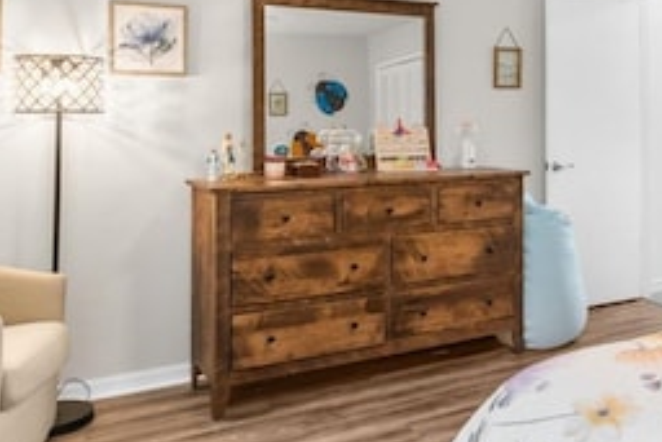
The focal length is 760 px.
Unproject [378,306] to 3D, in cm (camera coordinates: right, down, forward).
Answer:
(25, 39, 378)

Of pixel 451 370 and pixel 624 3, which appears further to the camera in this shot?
pixel 624 3

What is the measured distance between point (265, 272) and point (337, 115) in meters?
1.03

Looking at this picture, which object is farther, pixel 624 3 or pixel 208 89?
pixel 624 3

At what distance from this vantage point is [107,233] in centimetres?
388

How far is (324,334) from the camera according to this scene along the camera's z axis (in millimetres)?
3687

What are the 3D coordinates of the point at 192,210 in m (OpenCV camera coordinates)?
(-0.63, -0.07, 3.94)

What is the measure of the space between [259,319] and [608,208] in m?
2.51

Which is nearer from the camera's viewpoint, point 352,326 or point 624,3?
point 352,326

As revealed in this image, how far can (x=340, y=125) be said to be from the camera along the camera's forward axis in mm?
4154

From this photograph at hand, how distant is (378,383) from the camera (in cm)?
378

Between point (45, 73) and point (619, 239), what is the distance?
3469 mm

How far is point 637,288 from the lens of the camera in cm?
498

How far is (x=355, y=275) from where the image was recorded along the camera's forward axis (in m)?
3.72

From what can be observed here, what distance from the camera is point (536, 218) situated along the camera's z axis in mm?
4160

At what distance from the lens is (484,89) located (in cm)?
455

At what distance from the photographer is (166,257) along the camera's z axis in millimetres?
3983

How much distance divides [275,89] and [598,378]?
9.18 ft

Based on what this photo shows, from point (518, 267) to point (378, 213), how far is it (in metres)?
0.88

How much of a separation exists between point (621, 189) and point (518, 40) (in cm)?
124

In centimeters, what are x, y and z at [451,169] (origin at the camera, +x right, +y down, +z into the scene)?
(69, -30, 430)
